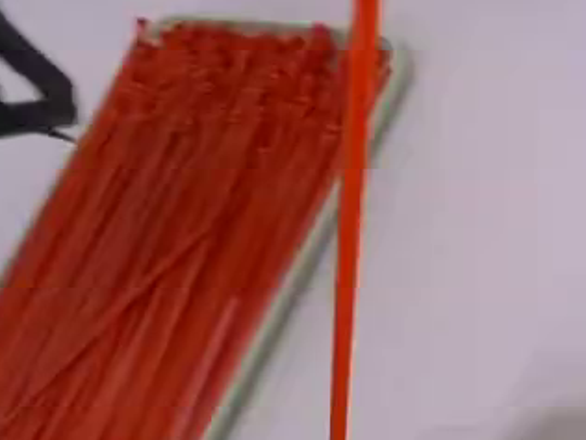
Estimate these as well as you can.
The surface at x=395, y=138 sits three hundred eighty-five millimetres from the camera.
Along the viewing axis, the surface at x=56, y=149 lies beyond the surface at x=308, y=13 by one hundred eleven millimetres.
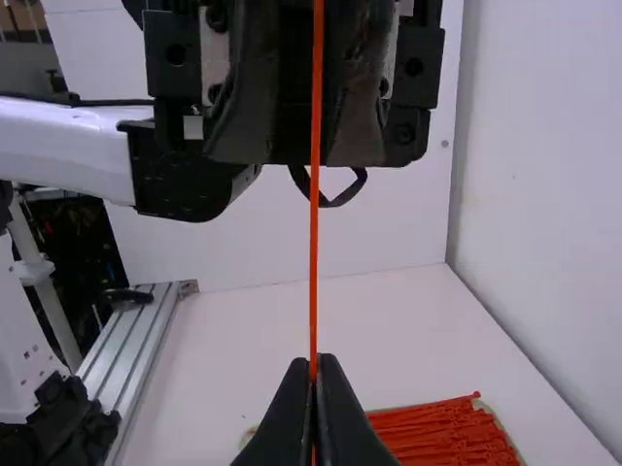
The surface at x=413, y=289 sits eight hundred sixty-nine millimetres from the camera.
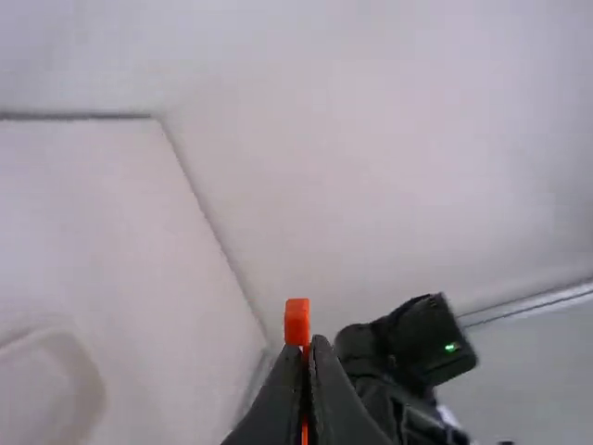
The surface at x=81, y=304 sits five hundred twenty-one millimetres from the camera.
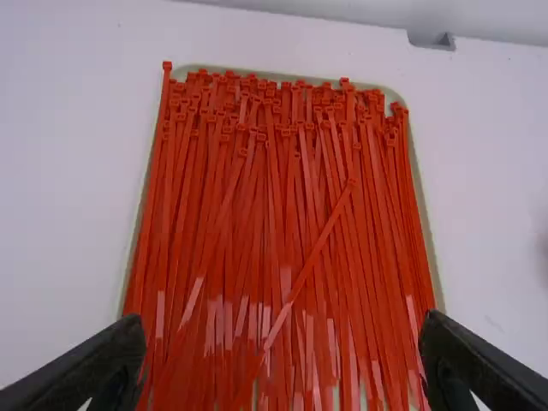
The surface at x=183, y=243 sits two hundred seventy-four millimetres from the camera.
